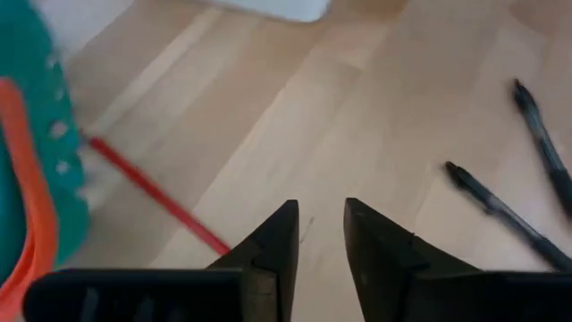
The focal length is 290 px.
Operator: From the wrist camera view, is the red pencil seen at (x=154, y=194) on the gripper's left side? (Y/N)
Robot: Y
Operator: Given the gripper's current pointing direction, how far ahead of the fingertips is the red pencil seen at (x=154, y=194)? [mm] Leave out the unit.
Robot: 79
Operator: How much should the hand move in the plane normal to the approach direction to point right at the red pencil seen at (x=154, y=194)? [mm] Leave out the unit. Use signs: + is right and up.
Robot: [-101, -30]
